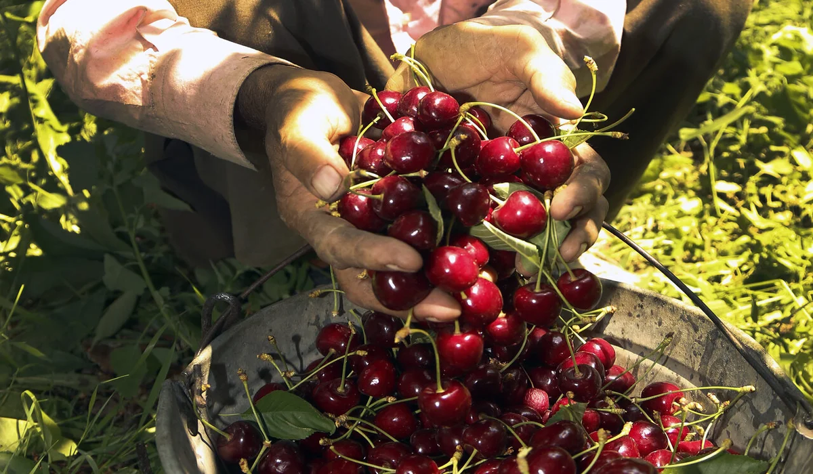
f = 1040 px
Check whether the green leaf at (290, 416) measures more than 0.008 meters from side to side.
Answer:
Yep.
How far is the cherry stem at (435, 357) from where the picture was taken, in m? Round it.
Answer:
Approx. 0.47 meters.
